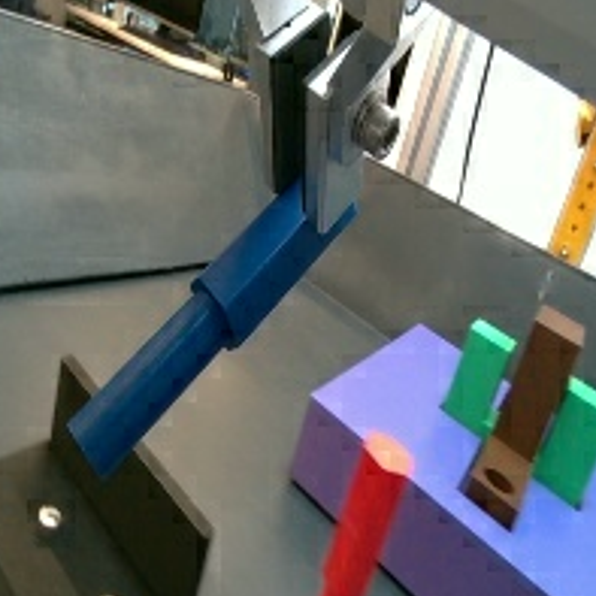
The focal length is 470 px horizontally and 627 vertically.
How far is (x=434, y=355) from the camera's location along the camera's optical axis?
452 millimetres

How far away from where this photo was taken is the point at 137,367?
0.125 m

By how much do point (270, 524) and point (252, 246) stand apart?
0.194 m

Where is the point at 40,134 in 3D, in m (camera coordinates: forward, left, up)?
(0.430, 0.241, 0.115)

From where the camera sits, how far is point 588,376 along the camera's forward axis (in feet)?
1.647

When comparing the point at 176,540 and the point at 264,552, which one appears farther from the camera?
the point at 264,552

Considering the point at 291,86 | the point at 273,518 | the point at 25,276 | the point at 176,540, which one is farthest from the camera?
the point at 25,276

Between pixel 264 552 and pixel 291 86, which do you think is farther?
pixel 264 552

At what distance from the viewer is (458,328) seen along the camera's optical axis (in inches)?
22.14

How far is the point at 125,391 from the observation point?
4.80 inches

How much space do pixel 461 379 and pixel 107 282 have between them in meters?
0.325

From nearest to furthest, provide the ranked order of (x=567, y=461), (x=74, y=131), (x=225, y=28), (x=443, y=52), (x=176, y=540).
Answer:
(x=176, y=540)
(x=567, y=461)
(x=74, y=131)
(x=443, y=52)
(x=225, y=28)

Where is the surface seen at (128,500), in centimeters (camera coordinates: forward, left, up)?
(23.2, 8.4, -7.5)

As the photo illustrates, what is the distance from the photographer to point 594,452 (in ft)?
1.049

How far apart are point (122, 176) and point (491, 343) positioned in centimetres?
37.8

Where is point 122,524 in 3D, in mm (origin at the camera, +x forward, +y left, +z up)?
(235, 88, -85)

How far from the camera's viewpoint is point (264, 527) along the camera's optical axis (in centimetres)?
29.4

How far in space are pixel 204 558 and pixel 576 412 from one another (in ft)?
0.845

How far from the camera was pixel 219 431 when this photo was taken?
1.137 ft

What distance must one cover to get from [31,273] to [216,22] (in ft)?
9.606

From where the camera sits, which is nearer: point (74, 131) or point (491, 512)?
point (491, 512)

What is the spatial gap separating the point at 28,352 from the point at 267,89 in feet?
0.928

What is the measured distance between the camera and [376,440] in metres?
0.206
